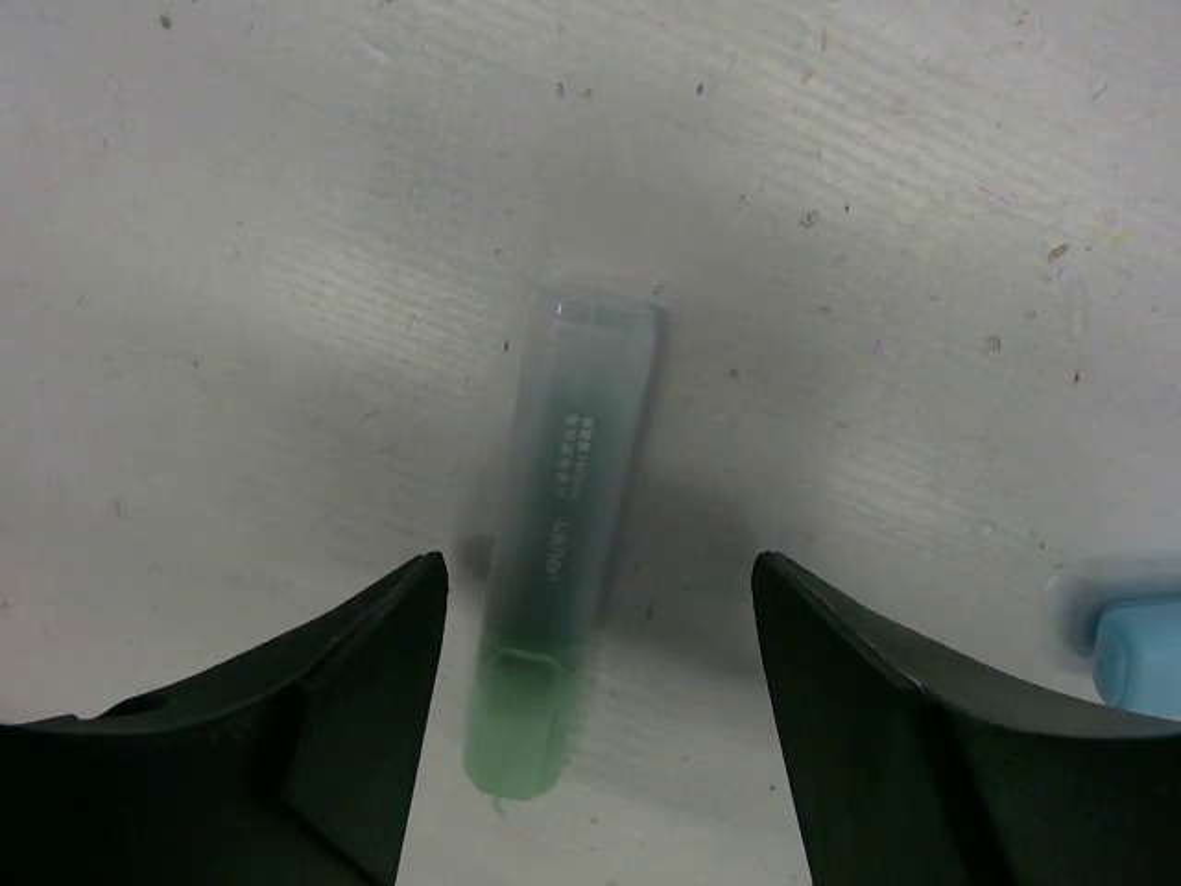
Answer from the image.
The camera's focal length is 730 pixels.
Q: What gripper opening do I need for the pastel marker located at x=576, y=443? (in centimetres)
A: It measures about 2.4 centimetres.
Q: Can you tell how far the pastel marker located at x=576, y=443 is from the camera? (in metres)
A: About 0.137 metres from the camera.
